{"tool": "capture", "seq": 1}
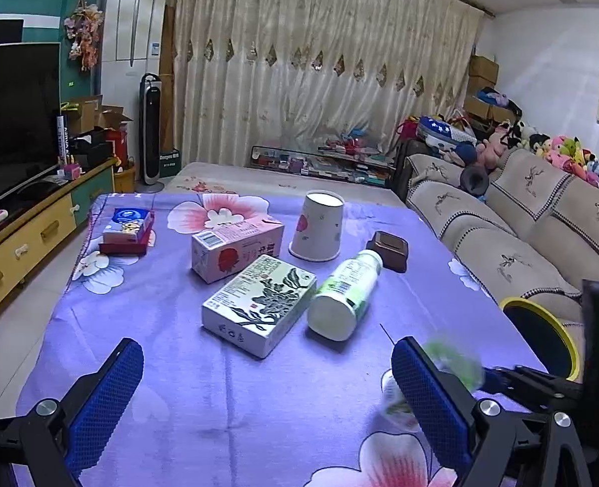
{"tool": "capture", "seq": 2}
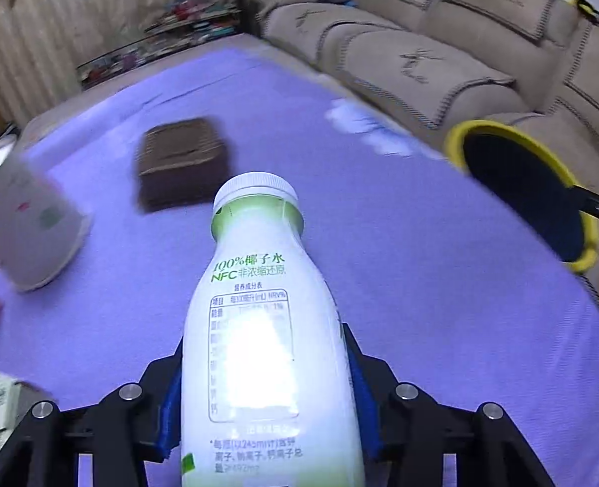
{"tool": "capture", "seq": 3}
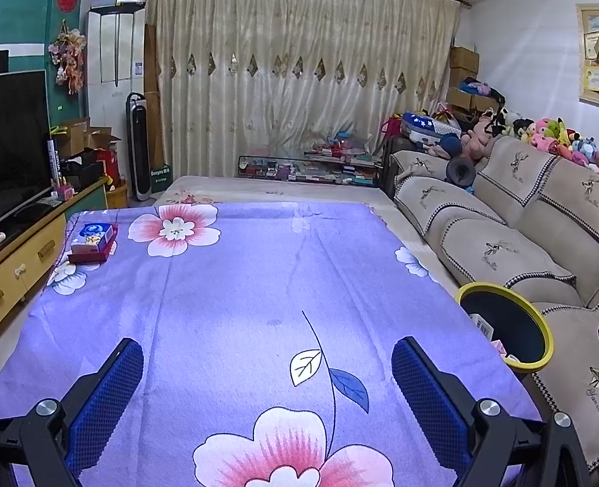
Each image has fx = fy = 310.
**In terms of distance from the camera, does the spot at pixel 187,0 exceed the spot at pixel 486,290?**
yep

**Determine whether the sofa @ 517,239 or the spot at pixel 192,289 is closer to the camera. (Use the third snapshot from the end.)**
the spot at pixel 192,289

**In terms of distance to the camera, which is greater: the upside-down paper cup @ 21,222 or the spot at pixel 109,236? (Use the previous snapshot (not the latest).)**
the spot at pixel 109,236

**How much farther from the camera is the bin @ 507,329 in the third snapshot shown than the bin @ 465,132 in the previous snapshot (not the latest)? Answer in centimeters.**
21.0 cm

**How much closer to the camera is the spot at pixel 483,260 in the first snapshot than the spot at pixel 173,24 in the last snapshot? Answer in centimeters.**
88.4 cm

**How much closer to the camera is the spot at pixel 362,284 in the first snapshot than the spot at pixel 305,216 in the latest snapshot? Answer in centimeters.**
27.8 cm

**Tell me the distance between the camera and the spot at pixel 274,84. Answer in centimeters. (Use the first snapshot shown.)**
259.9 cm

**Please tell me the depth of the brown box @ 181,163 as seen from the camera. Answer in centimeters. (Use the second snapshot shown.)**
16.9 cm

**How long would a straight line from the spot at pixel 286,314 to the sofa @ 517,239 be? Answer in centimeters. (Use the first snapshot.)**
167.4 cm

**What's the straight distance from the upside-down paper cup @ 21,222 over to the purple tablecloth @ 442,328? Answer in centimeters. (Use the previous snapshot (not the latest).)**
23.2 cm

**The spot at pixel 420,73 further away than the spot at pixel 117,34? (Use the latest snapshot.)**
yep

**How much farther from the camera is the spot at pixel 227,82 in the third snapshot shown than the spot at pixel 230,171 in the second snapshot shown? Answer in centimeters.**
234.1 cm

